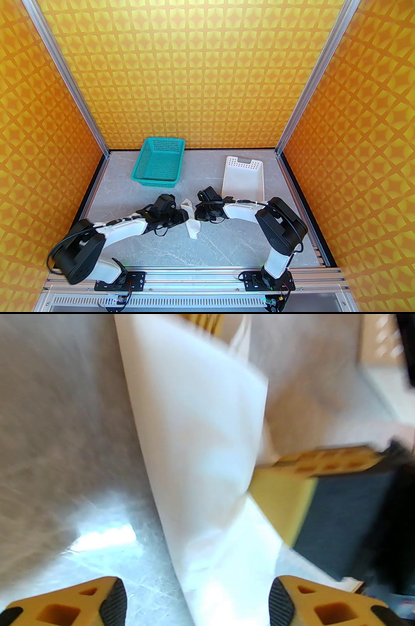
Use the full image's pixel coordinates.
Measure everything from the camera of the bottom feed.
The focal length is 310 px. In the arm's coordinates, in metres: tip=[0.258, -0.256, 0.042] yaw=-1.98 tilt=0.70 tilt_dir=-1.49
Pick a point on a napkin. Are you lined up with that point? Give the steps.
Napkin: at (197, 419)
Spot straight below the gripper: (123, 535)
Error right in the image ~ 0.029 m
Error up in the image ~ 0.046 m
Image right, in the arm's axes = (cos(yaw), sin(yaw)) = (cos(-1.98), sin(-1.98)) = (-0.398, -0.917)
Image up, in the arm's axes = (-sin(yaw), cos(yaw)) = (0.917, -0.398)
Move = error right * image right + error up * image up = 0.029 * (-0.398, -0.917) + 0.046 * (0.917, -0.398) = (0.031, -0.045) m
New position = tip + move = (0.258, -0.256) + (0.031, -0.045) = (0.289, -0.301) m
Distance to move = sqrt(0.031**2 + (-0.045)**2) = 0.055 m
Lined up (within 0.02 m)? 0.055 >= 0.02, so no
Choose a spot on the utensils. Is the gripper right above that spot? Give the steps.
Utensils: at (205, 315)
Spot straight below the gripper: (123, 535)
Error right in the image ~ 0.039 m
Error up in the image ~ 0.091 m
Image right, in the arm's axes = (cos(yaw), sin(yaw)) = (cos(-1.98), sin(-1.98)) = (-0.398, -0.917)
Image up, in the arm's axes = (-sin(yaw), cos(yaw)) = (0.917, -0.398)
Move = error right * image right + error up * image up = 0.039 * (-0.398, -0.917) + 0.091 * (0.917, -0.398) = (0.068, -0.072) m
New position = tip + move = (0.258, -0.256) + (0.068, -0.072) = (0.326, -0.328) m
Distance to move = sqrt(0.068**2 + (-0.072)**2) = 0.099 m
Lined up (within 0.02 m)? 0.099 >= 0.02, so no
